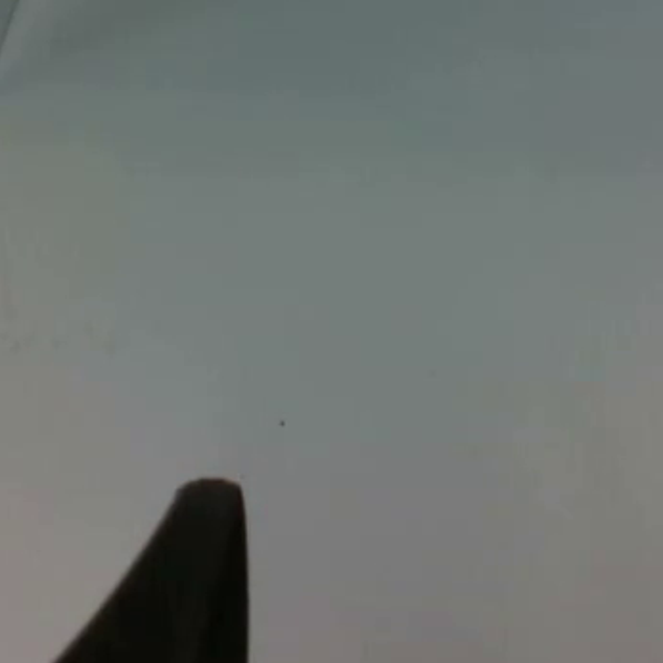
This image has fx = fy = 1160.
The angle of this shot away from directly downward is 36°.
